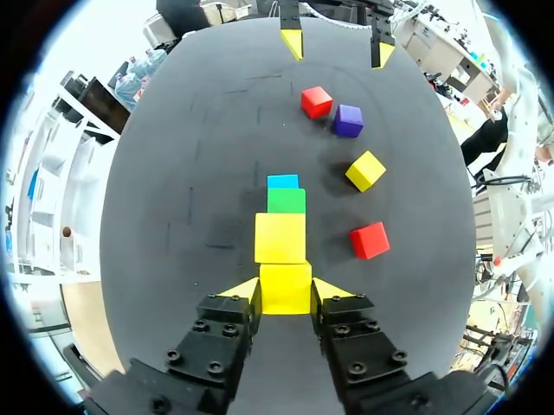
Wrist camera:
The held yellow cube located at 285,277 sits 0.11 meters from the camera.
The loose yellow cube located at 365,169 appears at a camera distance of 0.18 meters.
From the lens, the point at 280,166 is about 0.21 meters away.
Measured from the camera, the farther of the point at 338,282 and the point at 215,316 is the point at 338,282.
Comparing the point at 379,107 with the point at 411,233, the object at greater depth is the point at 379,107.
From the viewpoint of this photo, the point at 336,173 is 0.21 meters away.
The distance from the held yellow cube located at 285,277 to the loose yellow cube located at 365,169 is 0.14 meters.
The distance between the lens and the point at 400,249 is 0.19 meters.
